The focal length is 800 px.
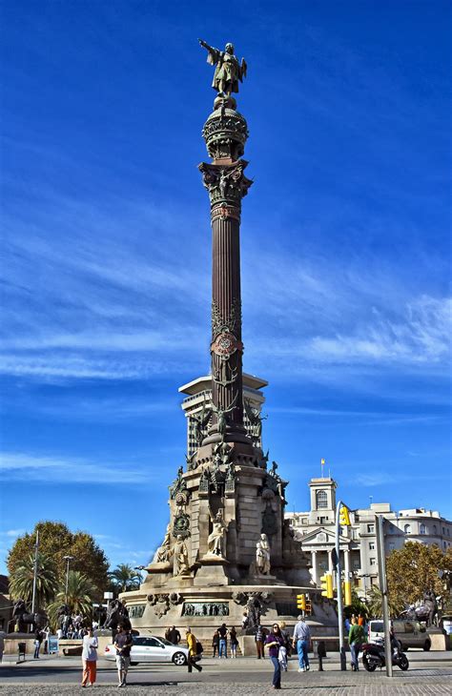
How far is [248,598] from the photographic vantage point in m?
38.8

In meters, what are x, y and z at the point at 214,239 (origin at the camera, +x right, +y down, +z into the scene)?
(-0.75, -6.82, 50.25)

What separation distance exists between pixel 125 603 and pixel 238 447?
10.9 m

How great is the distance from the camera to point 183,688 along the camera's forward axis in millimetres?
20891

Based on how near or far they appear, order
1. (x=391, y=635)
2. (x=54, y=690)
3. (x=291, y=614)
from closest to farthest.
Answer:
(x=54, y=690) < (x=391, y=635) < (x=291, y=614)

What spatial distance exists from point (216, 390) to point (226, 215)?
11.1 meters

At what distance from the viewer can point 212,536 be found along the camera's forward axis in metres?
42.2

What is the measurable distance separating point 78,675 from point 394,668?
11.0 meters

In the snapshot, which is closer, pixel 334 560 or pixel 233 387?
pixel 334 560

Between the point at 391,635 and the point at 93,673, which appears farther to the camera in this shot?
the point at 391,635

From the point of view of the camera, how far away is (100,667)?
3209cm

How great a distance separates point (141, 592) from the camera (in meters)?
44.3

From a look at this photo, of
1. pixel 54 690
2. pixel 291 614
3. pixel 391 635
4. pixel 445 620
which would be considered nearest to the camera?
pixel 54 690

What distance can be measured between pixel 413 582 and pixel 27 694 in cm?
6645

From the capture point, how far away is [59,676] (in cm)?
2597

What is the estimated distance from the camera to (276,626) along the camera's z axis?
23656mm

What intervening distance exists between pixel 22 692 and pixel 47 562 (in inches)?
2403

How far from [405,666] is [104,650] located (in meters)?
14.2

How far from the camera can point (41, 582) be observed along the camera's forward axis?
75938 mm

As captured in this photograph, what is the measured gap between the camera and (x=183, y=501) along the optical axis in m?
45.9

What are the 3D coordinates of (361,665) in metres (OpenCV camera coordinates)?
(5.04, 11.75, 29.55)

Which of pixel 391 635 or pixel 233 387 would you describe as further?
pixel 233 387

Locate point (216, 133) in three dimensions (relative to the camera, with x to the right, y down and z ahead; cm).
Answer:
(-59, -1398, 5181)
